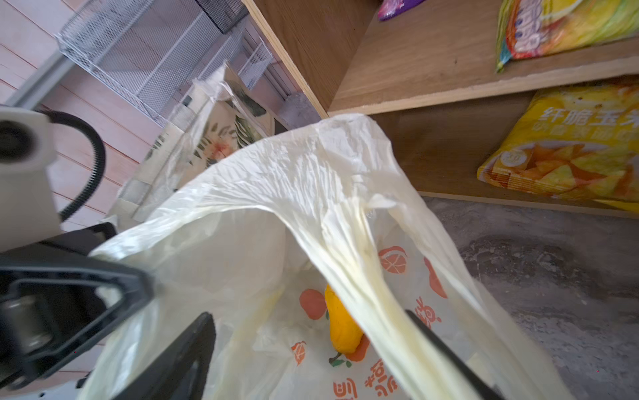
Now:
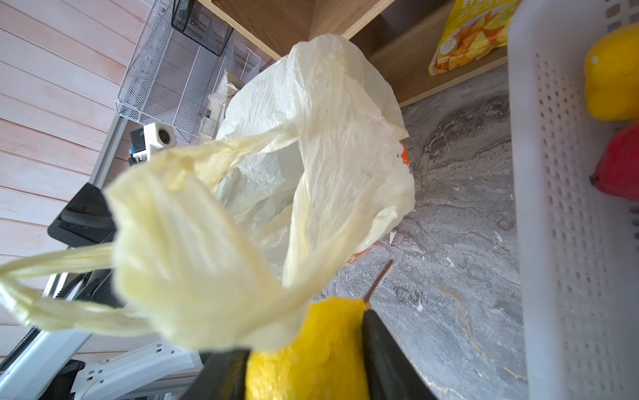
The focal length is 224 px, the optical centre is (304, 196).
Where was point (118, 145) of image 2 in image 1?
[50, 89]
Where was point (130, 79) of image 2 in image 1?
[91, 13]
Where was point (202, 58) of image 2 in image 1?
[202, 27]
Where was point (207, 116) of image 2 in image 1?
[184, 104]
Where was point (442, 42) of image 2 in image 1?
[506, 150]
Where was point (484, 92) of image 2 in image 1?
[541, 233]
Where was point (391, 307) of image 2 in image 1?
out of view
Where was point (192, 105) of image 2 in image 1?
[173, 76]
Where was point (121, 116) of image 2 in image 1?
[65, 55]
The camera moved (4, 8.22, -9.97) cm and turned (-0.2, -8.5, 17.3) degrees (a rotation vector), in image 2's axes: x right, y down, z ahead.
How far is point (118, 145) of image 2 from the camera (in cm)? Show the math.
In image 1: (50, 89)
Lens distortion: small, but non-square pixels can throw off triangulation
Depth ≈ 61.6 cm
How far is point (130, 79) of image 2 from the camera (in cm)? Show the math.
In image 1: (91, 13)
Lens distortion: small, but non-square pixels can throw off triangulation
Depth ≈ 57.1 cm
